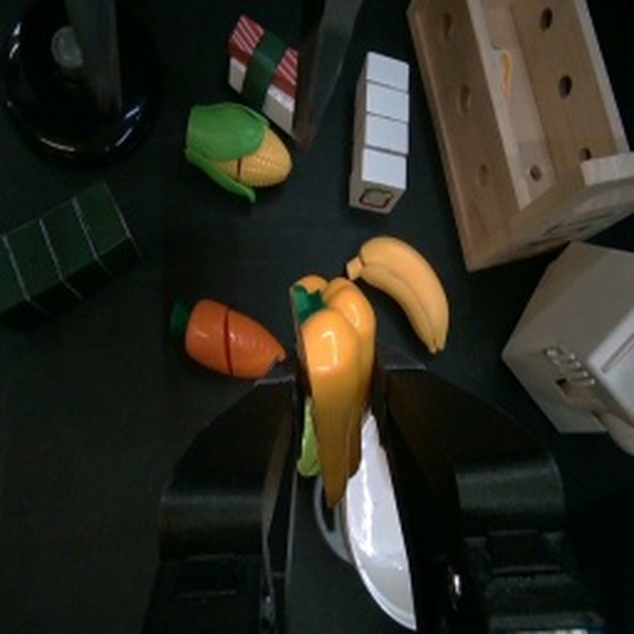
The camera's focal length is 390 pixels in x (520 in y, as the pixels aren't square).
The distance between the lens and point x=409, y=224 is 334 mm.
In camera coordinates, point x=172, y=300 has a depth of 280 mm.
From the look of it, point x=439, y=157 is 353 mm from the camera.
